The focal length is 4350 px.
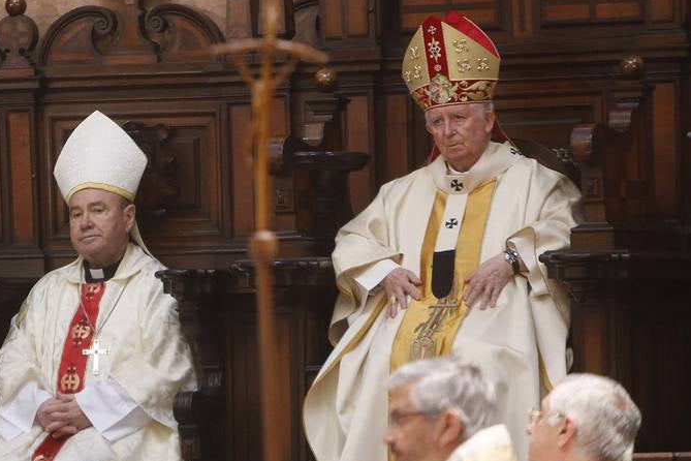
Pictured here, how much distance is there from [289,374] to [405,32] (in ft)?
6.35

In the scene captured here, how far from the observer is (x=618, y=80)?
49.0 ft

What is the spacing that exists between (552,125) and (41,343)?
6.74 ft

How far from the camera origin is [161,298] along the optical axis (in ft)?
50.9

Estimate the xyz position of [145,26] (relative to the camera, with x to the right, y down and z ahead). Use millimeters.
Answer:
(-781, -795, 16959)

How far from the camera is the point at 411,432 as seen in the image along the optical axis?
29.5 ft

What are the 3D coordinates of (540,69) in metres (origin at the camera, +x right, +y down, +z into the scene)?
(0.72, -0.59, 16.07)

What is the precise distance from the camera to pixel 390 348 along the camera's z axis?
14493 millimetres

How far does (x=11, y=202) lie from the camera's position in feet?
55.7

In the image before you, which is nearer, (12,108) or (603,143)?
(603,143)

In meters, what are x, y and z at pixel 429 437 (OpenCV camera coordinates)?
(0.17, 0.43, 8.98)

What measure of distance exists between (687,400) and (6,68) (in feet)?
10.6

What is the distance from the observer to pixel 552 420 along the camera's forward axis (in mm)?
9335

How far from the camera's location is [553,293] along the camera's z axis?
1429 cm

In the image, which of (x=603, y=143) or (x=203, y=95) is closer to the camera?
(x=603, y=143)

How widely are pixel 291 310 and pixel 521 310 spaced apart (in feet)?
3.41

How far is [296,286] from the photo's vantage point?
14.8m

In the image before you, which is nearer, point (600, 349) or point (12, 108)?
point (600, 349)

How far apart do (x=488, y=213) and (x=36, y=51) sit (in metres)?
2.81

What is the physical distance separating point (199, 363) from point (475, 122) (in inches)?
53.0

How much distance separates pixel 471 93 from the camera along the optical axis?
1487 cm
